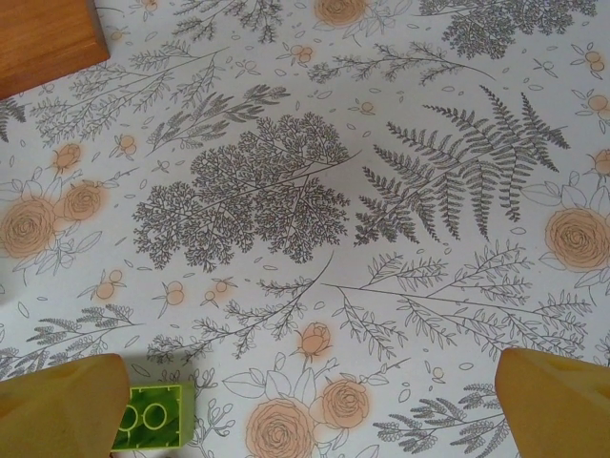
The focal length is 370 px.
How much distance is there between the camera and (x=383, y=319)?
225 millimetres

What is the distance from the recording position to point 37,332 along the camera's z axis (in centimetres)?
23.7

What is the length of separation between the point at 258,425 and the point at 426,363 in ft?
0.34

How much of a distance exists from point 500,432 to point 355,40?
27.5 centimetres

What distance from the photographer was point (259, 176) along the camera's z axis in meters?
0.26

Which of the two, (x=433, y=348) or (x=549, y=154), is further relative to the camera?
(x=549, y=154)

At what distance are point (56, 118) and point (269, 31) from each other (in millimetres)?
175

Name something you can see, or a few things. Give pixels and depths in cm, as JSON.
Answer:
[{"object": "green lego", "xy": [148, 418], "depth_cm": 20.0}]

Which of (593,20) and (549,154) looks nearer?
(549,154)

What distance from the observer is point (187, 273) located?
0.789 ft

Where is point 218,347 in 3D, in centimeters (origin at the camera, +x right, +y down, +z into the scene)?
(-5.4, 7.3, 22.7)

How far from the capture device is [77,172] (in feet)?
0.87

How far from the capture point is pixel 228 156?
0.26 meters

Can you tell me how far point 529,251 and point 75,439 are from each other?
242 mm

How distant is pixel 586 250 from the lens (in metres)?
0.23

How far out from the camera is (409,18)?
0.28 m

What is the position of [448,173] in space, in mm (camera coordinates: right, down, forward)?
(93, -37, 247)

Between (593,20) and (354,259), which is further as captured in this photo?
(593,20)
